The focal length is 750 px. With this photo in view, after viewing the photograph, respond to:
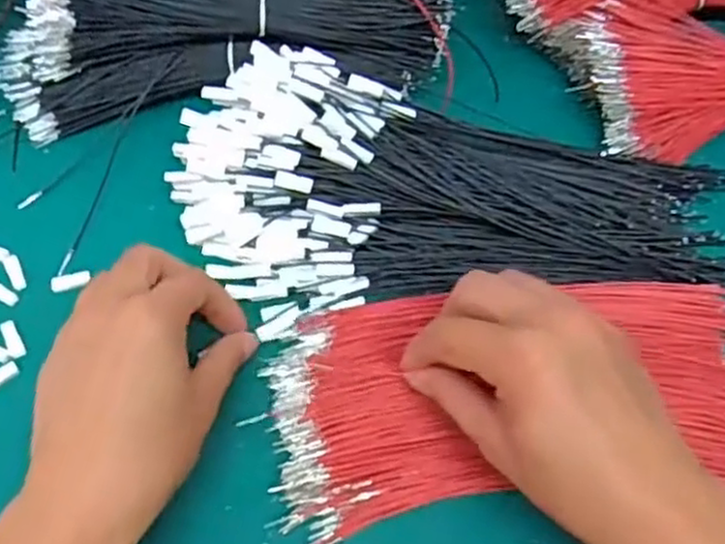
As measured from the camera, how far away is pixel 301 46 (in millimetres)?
422

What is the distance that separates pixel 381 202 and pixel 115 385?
172mm

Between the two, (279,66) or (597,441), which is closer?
(597,441)

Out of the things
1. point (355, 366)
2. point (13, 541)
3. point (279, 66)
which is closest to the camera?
point (13, 541)

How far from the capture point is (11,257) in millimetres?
391

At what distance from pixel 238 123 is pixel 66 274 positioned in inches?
4.78

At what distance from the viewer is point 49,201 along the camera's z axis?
16.30 inches

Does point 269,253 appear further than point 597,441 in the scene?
Yes

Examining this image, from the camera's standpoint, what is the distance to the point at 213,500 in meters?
0.337

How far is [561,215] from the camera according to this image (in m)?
0.402

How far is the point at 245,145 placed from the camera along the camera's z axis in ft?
1.273

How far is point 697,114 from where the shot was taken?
440 millimetres

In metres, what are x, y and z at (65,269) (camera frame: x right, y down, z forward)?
(-0.158, -0.001, 0.392)

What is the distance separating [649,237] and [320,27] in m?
0.212

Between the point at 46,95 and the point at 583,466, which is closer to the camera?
the point at 583,466

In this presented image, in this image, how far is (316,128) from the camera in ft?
1.279

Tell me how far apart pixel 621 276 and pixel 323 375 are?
0.551 ft

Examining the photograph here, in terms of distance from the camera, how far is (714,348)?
0.376 meters

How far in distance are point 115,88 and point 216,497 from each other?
0.792 ft

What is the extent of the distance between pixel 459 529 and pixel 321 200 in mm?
174

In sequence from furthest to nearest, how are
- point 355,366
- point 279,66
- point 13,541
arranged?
point 279,66
point 355,366
point 13,541

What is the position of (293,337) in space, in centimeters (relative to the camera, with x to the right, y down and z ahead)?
(-3.4, 3.2, 37.0)

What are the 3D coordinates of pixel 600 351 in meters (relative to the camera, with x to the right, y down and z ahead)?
(0.090, 0.030, 0.284)
